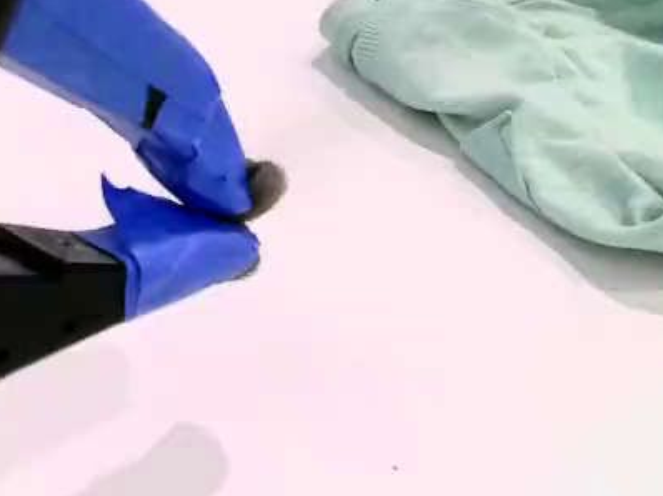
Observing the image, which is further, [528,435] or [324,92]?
[324,92]

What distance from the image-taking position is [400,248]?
0.206m

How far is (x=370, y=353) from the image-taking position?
7.02 inches

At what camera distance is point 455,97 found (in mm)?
228

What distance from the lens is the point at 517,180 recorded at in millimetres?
216

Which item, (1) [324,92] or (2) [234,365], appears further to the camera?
(1) [324,92]

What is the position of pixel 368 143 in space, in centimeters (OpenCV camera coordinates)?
(1.3, -3.8, 24.3)

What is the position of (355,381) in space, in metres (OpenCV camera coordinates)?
(0.006, 0.035, 0.171)

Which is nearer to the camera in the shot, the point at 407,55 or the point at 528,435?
the point at 528,435

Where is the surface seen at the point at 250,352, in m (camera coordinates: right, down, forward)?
(-0.022, 0.028, 0.176)

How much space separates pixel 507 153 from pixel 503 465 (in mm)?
104

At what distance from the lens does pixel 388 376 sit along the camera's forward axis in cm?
17.4

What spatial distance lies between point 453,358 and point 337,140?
10.0 cm

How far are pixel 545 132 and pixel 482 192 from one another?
0.027 metres

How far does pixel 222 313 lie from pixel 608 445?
106 mm

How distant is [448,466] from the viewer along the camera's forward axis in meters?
0.157

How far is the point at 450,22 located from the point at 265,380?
0.149 m

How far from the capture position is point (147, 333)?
0.586 ft

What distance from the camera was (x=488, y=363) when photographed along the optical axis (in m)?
0.178

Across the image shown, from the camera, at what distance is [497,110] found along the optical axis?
8.86 inches

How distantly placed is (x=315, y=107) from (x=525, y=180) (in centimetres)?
9.0
